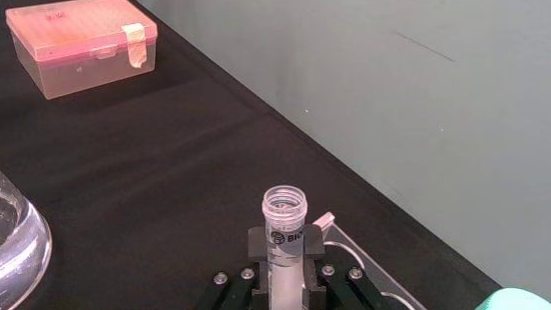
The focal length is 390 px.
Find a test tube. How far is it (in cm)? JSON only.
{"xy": [284, 205], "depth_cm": 14.9}
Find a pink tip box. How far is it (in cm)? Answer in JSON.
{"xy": [76, 45], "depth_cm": 34.7}
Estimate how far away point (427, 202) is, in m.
0.733
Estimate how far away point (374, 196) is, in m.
0.345
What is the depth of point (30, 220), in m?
0.220
